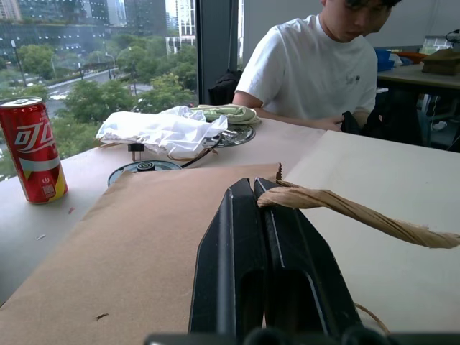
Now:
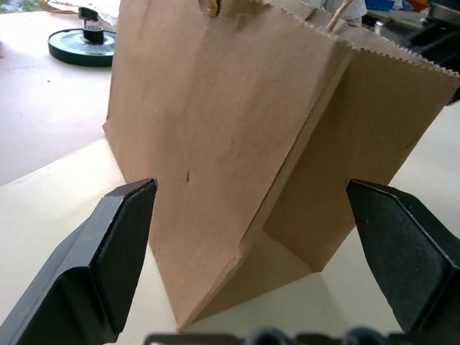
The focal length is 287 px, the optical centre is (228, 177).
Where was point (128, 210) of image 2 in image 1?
on the gripper
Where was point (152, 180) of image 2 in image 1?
on the gripper
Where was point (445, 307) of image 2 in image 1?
on the gripper
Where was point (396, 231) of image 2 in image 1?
on the gripper
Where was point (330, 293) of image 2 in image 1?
out of view
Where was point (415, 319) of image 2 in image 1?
on the gripper
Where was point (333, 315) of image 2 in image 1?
out of view
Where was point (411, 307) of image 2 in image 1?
on the gripper
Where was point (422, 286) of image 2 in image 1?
on the gripper
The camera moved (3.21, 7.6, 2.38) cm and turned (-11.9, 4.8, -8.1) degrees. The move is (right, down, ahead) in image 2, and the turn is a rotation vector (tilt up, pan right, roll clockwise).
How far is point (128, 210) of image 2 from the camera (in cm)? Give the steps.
In image 1: it moves with the camera, so can't triangulate
Depth by eye ≈ 7.5 cm
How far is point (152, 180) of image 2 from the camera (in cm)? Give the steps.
In image 1: it moves with the camera, so can't triangulate
Depth by eye ≈ 10.2 cm
